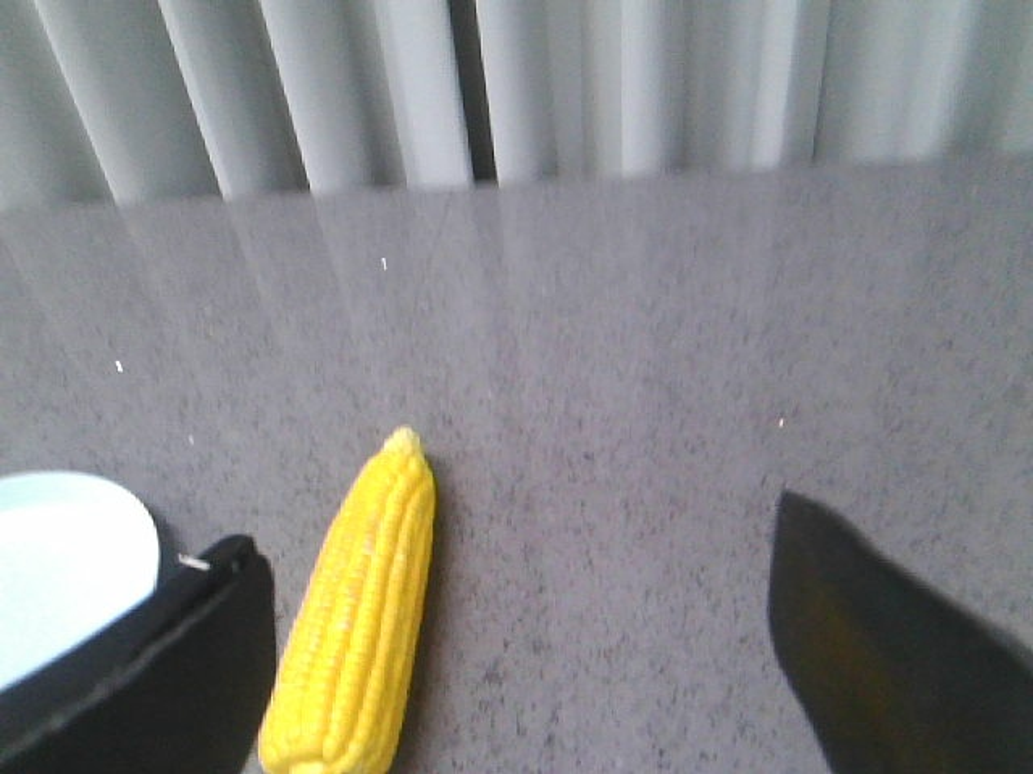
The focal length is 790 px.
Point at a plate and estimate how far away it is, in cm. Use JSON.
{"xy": [81, 555], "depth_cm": 39.9}
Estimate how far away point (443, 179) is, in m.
0.733
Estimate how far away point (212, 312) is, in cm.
58.1
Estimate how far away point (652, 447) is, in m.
0.427
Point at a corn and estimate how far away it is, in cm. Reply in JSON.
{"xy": [334, 710], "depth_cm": 27.3}
